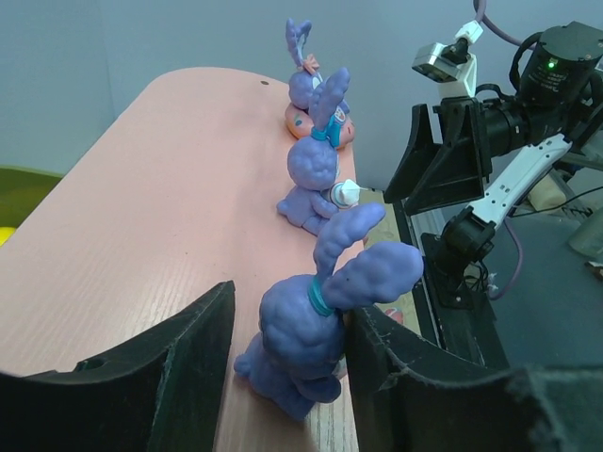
the purple bunny located at (313, 159) offset left or right of the fingertips = right by 1.2cm
fingertip-to-purple-blue bunny located at (306, 77) distance = 19.5cm
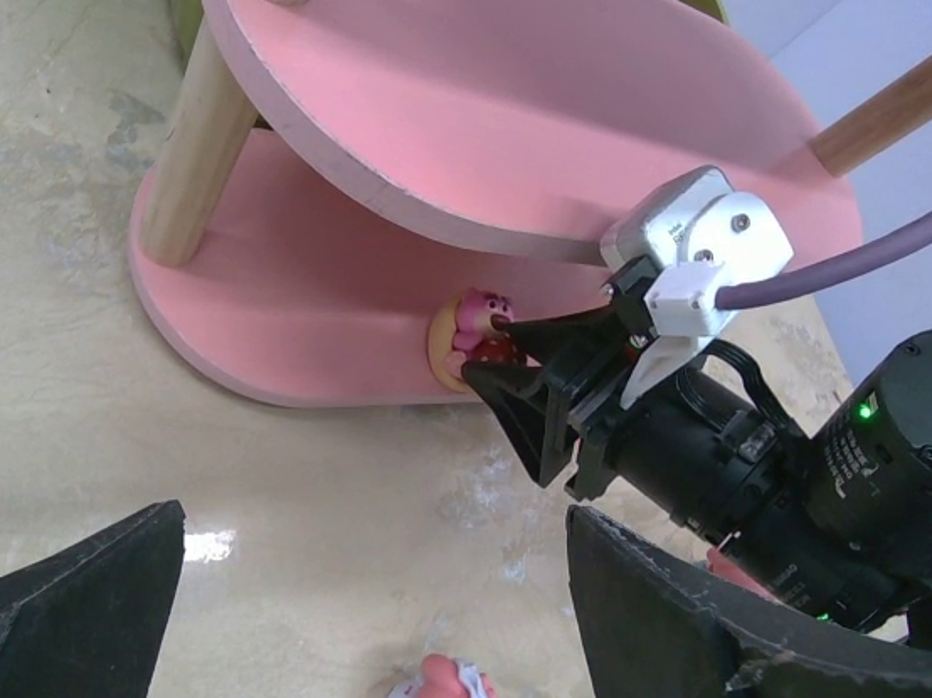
the wooden post located at (904, 106) offset left or right of the fingertips = right by 28.4cm
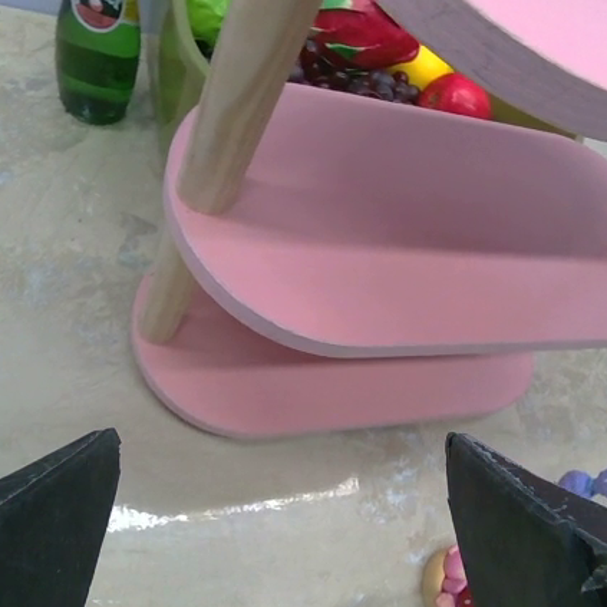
the bottle offset left or right of the fingertips = left by 15.5cm
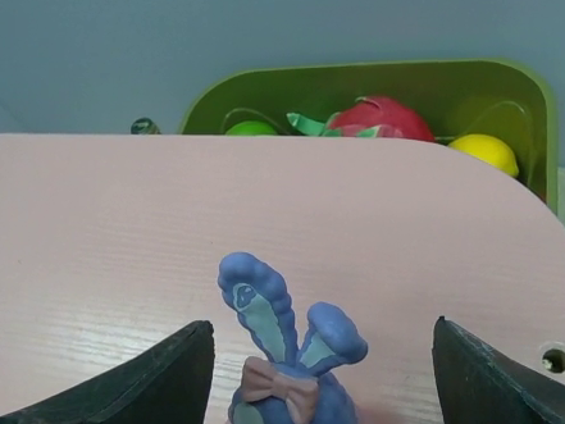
the bunny offset left or right of the fingertips = left by 0.6cm
